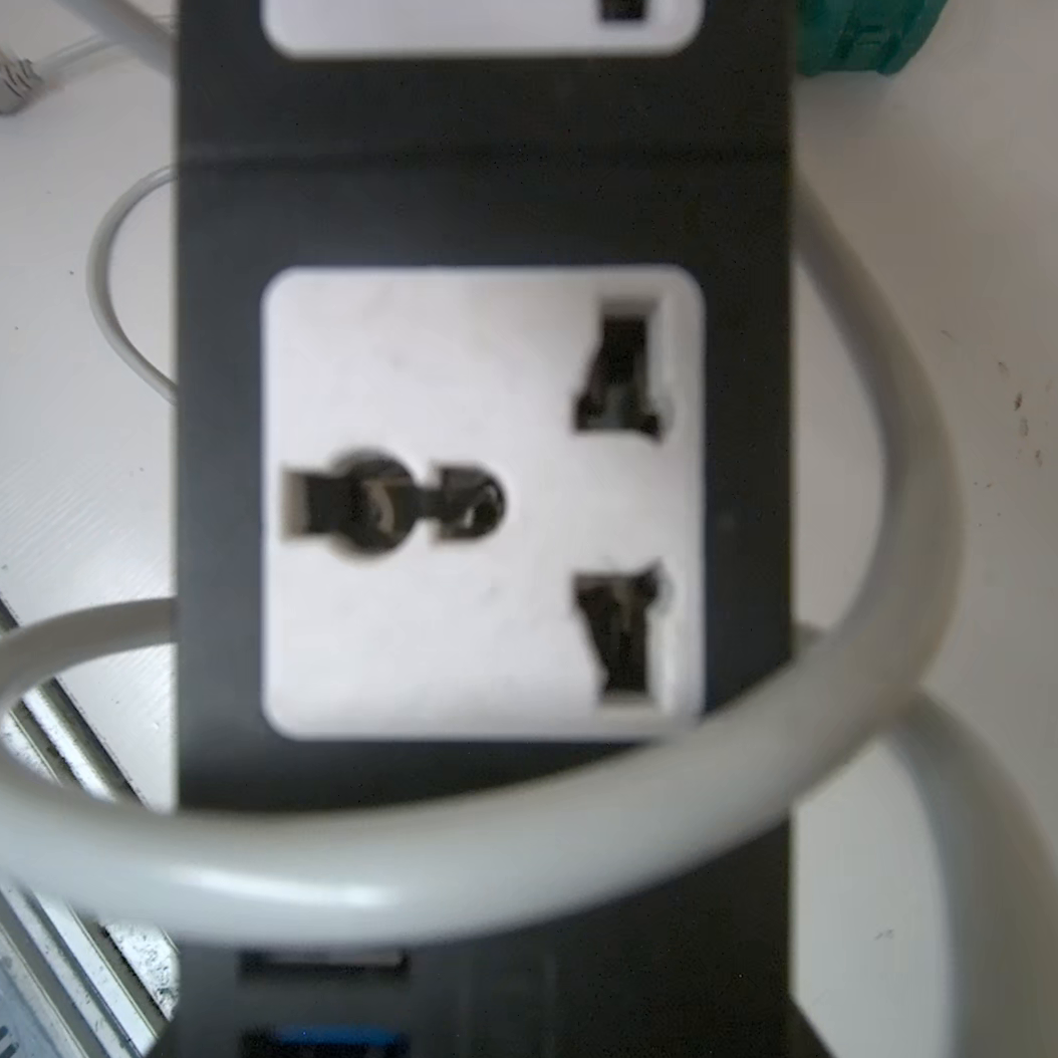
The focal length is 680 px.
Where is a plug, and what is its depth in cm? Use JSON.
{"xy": [482, 403], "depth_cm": 5.7}
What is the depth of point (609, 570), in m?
0.057
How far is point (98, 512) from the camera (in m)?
0.374
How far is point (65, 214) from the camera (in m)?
0.402
